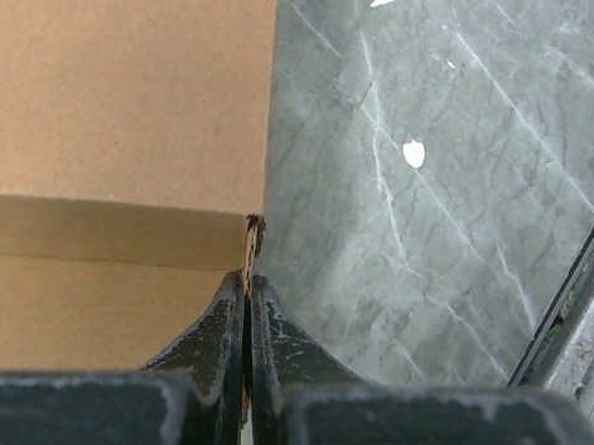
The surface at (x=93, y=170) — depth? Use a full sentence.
The surface at (x=93, y=170) appears at a camera distance of 5 inches.
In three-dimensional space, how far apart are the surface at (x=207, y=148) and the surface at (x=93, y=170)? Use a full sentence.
The surface at (x=207, y=148) and the surface at (x=93, y=170) sit about 1 inch from each other.
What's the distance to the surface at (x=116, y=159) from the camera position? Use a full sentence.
The estimated depth of the surface at (x=116, y=159) from the camera is 5 inches.
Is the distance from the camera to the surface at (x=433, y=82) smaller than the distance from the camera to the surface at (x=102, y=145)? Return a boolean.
False
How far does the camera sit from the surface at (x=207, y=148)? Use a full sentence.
The distance between the lens and the surface at (x=207, y=148) is 5 inches.
